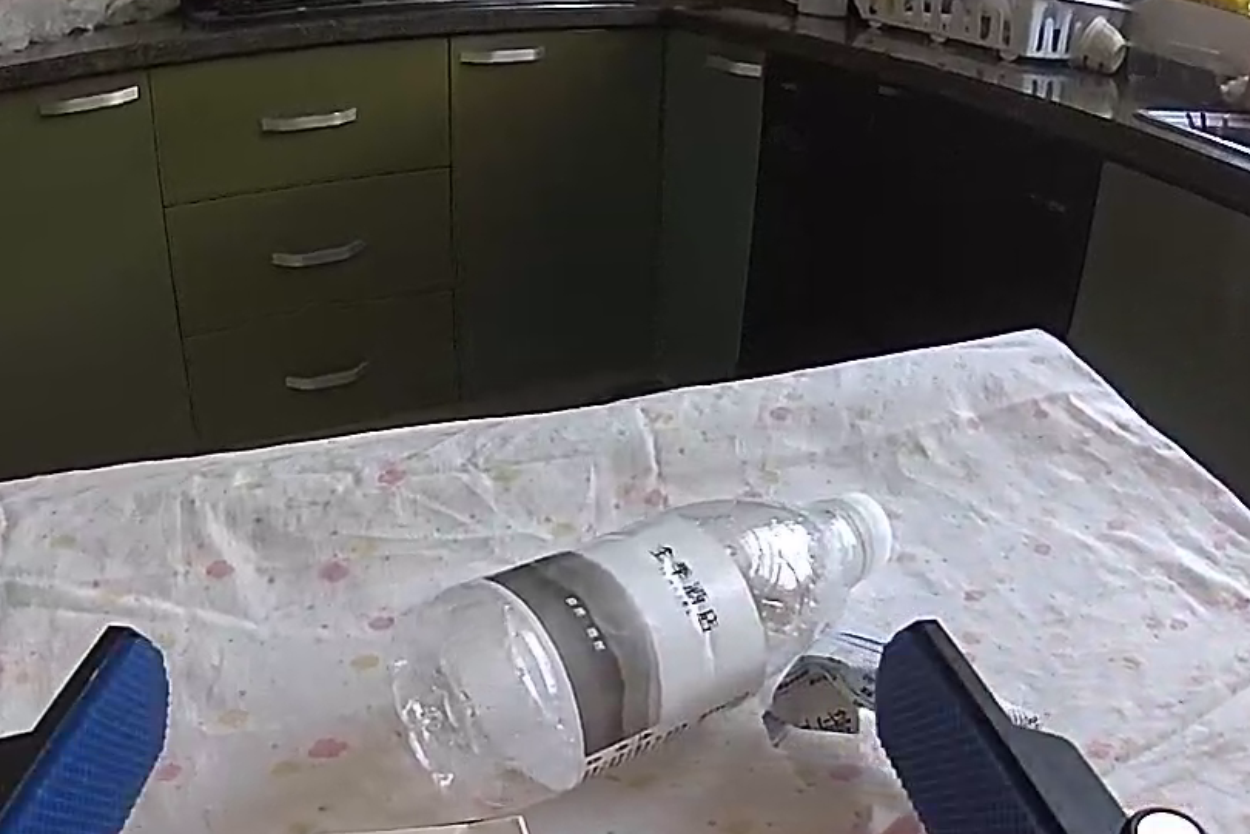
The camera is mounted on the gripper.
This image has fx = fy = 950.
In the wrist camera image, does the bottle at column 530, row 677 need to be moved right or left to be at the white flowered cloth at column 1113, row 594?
right
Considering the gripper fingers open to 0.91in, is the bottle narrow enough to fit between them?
no
